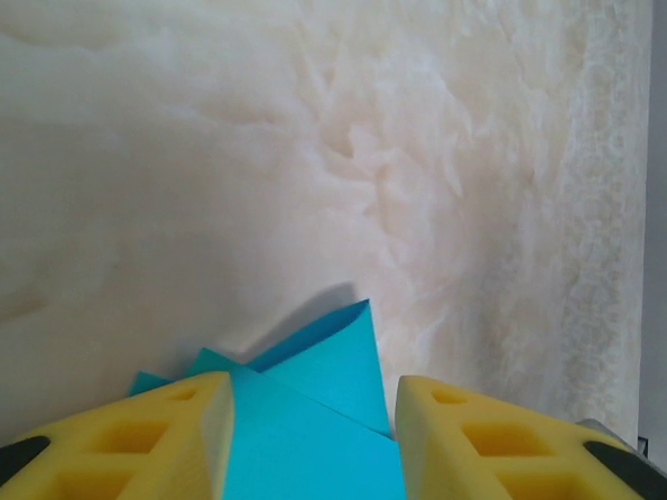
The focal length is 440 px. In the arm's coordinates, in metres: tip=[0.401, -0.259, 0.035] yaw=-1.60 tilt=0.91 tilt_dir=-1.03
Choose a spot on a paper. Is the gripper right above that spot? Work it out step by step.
Paper: pixel (318, 410)
Going straight down, the gripper lands at: (266, 378)
Gap right in the image ~ 0.017 m
Gap up in the image ~ -0.013 m
Image right, in the arm's axes = (cos(yaw), sin(yaw)) = (cos(-1.60), sin(-1.60)) = (-0.029, -1.000)
Image up, in the arm's axes = (-sin(yaw), cos(yaw)) = (1.000, -0.029)
Move = gap right * image right + gap up * image up = 0.017 * (-0.029, -1.000) + (-0.013) * (1.000, -0.029) = (-0.013, -0.017) m
Target = tip + move = (0.401, -0.259) + (-0.013, -0.017) = (0.388, -0.276) m
Length of the move = sqrt((-0.013)**2 + (-0.017)**2) = 0.021 m
Lined up (within 0.02 m)? 0.021 >= 0.02, so no
